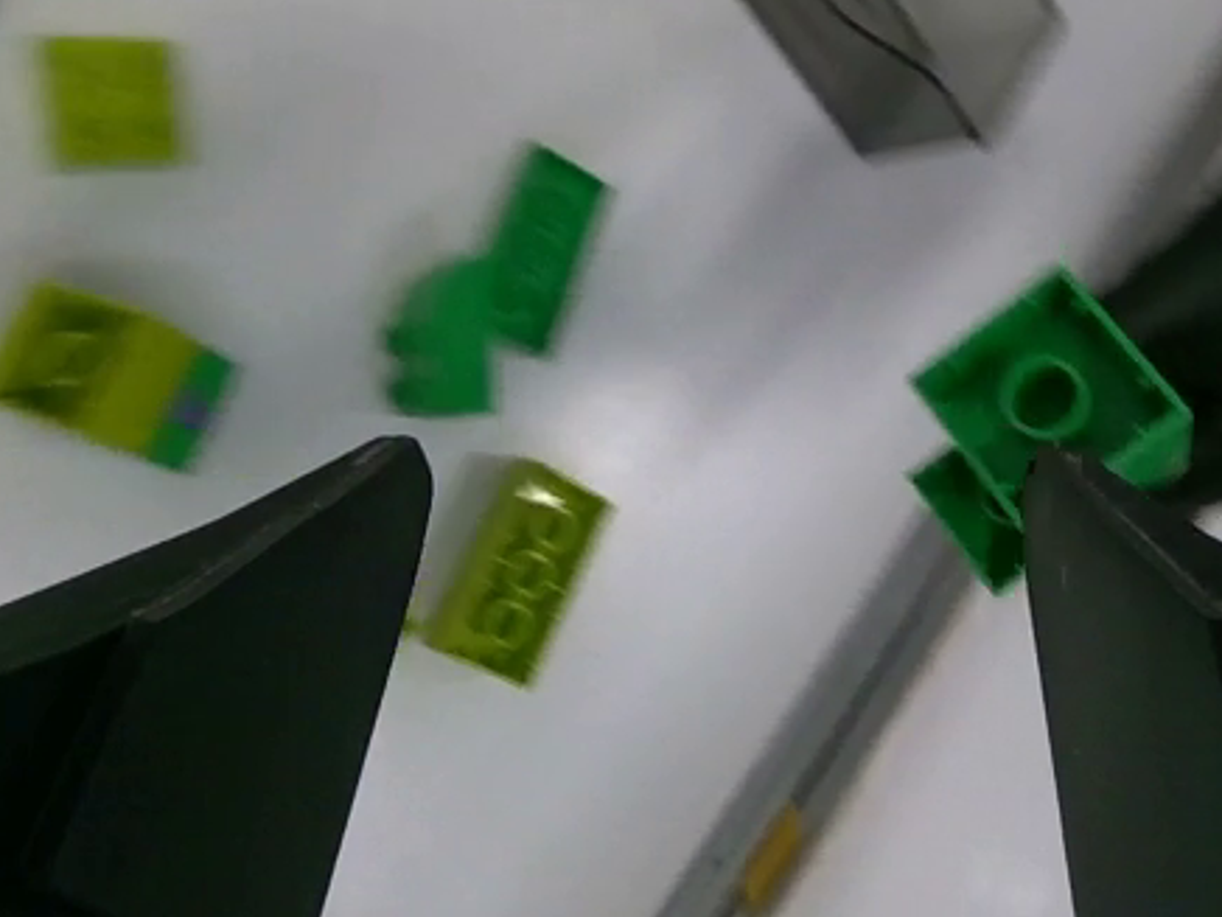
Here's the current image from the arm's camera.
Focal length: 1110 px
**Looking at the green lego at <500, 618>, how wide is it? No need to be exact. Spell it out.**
Three centimetres.

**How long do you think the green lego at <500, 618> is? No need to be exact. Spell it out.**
Six centimetres.

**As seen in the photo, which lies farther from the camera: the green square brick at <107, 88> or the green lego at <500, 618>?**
The green lego.

